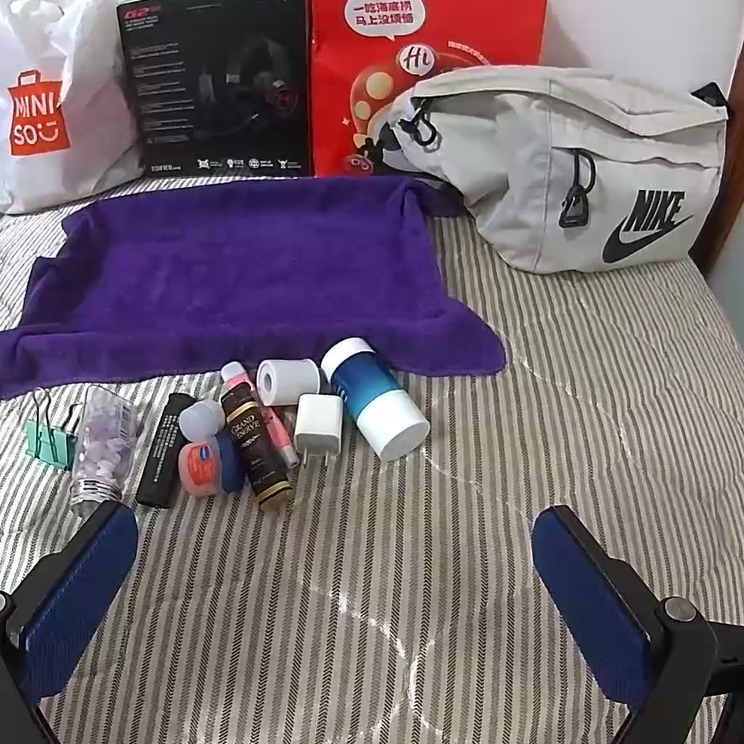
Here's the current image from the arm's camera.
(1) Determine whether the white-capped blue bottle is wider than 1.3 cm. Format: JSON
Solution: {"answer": true}
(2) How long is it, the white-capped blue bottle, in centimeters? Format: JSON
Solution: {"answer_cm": 8.0}
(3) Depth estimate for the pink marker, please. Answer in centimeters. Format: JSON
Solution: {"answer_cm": 30.8}
